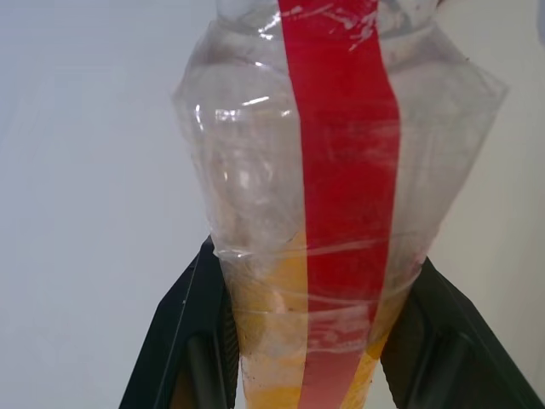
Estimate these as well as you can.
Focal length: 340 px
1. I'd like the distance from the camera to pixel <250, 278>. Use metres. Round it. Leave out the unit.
0.06
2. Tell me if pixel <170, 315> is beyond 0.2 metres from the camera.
no
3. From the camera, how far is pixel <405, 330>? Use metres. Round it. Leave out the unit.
0.07
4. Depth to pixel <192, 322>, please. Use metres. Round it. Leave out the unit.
0.06
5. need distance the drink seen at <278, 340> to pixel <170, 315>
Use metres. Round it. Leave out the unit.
0.02
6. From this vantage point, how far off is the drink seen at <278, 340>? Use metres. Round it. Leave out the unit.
0.07
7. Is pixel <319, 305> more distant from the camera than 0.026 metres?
yes
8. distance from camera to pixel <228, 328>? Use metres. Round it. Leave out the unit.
0.07
